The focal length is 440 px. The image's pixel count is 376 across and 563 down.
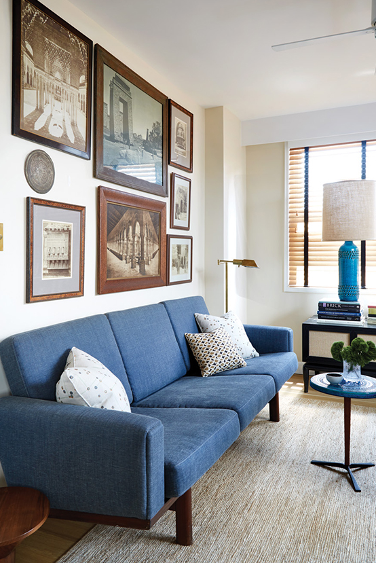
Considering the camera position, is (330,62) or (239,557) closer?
(239,557)

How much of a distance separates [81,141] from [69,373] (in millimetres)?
1345

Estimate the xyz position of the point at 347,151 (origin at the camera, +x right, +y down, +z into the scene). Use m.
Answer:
(1.61, -1.30, 4.40)

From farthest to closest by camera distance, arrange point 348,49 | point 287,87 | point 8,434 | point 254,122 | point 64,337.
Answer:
point 254,122 > point 287,87 > point 348,49 > point 64,337 > point 8,434

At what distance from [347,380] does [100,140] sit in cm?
200

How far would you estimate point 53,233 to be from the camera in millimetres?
2279

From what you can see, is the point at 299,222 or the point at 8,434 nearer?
the point at 8,434

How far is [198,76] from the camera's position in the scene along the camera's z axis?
342 cm

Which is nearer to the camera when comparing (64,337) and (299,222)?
(64,337)

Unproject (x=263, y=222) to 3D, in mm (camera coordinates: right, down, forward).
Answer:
(827, -646, 4793)

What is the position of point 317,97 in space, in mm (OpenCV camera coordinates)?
(1166, -1659, 3938)

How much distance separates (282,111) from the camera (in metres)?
4.33

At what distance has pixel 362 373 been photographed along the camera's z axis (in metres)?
3.80

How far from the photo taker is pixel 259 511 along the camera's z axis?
2110 mm

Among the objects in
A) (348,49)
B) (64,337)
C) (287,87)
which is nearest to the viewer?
(64,337)

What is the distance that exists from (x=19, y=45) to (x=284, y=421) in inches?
113

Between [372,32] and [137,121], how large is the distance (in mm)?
1561

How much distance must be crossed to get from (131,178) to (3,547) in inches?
86.7

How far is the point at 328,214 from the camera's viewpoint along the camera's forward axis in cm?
396

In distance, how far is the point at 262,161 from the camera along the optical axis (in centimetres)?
477

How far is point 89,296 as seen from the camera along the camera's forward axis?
8.57ft

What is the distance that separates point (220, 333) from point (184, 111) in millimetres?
1939

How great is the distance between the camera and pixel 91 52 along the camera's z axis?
258cm
